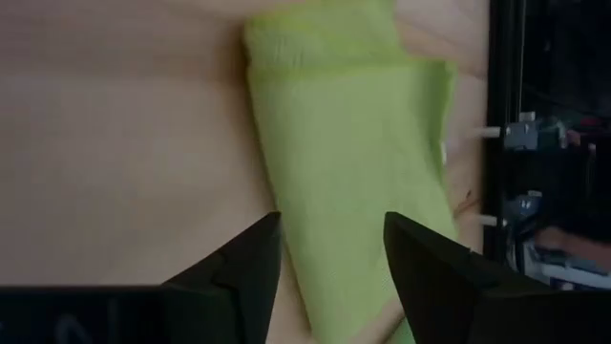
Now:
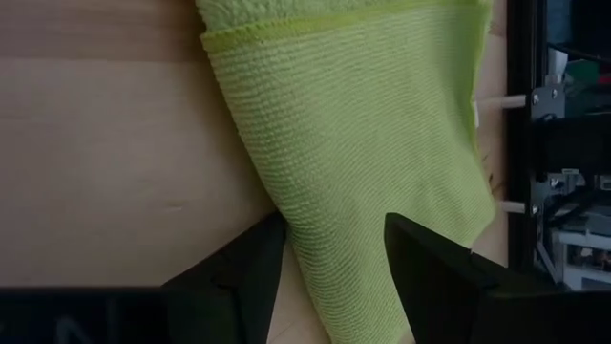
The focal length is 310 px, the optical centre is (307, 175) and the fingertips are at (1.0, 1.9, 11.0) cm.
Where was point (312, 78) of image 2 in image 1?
[320, 111]
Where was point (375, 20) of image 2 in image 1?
[365, 75]
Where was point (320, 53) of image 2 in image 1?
[327, 93]
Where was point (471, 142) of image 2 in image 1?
[438, 173]
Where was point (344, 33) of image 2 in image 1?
[345, 81]
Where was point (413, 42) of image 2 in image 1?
[395, 92]
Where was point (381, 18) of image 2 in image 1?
[369, 74]
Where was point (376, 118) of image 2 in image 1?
[364, 145]
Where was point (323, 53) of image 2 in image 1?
[329, 93]
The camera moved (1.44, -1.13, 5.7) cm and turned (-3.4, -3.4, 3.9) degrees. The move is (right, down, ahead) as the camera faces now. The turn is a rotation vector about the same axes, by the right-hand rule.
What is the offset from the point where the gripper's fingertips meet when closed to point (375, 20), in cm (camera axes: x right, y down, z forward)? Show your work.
Match in image 1: (365, 75)
Lens distortion: small
Corrected for the turn = (365, 75) rotated by (3.4, 3.4, -3.9) degrees = (378, 48)
Disparity in y = 48 - 20 = 28 px
Pixels from centre = 48 - 175 = -127 px
Depth = (focal length · move down - pixels from centre · move ahead) / disparity = (310 · (-1.13) - (-127) · 5.7) / 28 = (-350.3 - (-723.9)) / 28 = 373.6 / 28 = 13.3 cm
Right of the camera = (x - centre x) · depth / focal length = (375 - 307) · 13.3 / 310 = 2.9 cm
Down from the camera = (y - centre y) · depth / focal length = (20 - 175) · 13.3 / 310 = -6.7 cm
From the fingertips = (right, down, depth) - fingertips = (2.9, -6.7, 13.3) - (1.0, 1.9, 11.0) = (1.9, -8.6, 2.3) cm
Is that point where the fingertips would close? no
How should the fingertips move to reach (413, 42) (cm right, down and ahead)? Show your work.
Match in image 1: (395, 92)
Lens distortion: small
Corrected for the turn = (395, 92) rotated by (3.4, 3.4, -3.9) degrees = (410, 63)
Disparity in y = 63 - 42 = 21 px
Pixels from centre = 63 - 175 = -112 px
Depth = (focal length · move down - pixels from centre · move ahead) / disparity = (310 · (-1.13) - (-112) · 5.7) / 21 = (-350.3 - (-638.4)) / 21 = 288.1 / 21 = 13.7 cm
Right of the camera = (x - centre x) · depth / focal length = (413 - 307) · 13.7 / 310 = 4.7 cm
Down from the camera = (y - centre y) · depth / focal length = (42 - 175) · 13.7 / 310 = -5.9 cm
From the fingertips = (right, down, depth) - fingertips = (4.7, -5.9, 13.7) - (1.0, 1.9, 11.0) = (3.7, -7.8, 2.7) cm
Is that point where the fingertips would close? no
